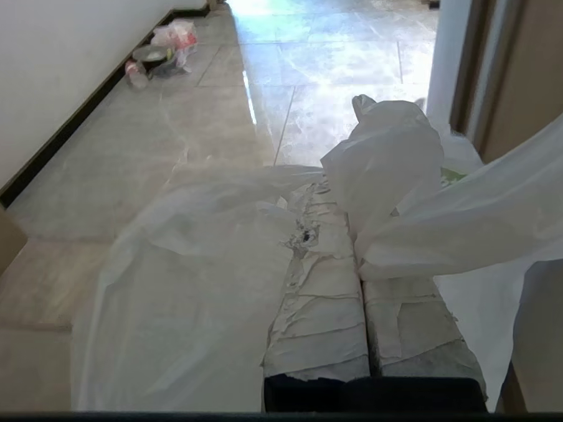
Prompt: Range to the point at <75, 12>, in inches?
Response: Approximately 59.2 inches.

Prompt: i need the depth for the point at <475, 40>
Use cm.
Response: Roughly 40.5 centimeters from the viewpoint.

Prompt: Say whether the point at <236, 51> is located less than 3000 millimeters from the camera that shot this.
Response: Yes.

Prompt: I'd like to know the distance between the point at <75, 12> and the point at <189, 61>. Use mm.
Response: Straight line: 465 millimeters.

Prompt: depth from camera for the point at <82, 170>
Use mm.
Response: The camera is 1316 millimeters from the point at <82, 170>.

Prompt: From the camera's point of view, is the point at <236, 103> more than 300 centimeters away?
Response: No.

